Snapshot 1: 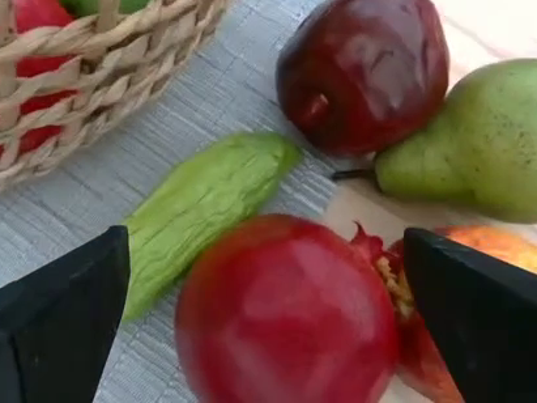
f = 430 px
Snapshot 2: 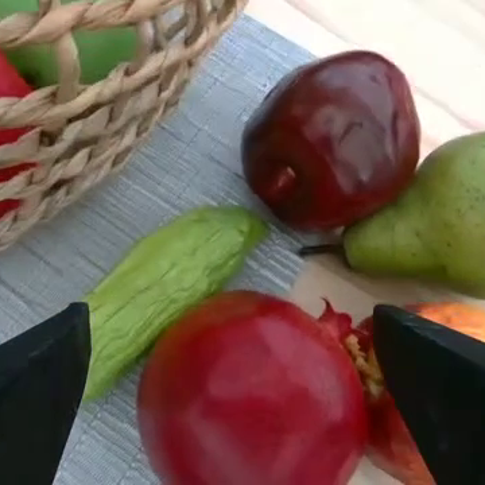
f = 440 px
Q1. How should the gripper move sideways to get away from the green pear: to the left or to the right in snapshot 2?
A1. left

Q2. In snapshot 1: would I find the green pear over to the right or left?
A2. right

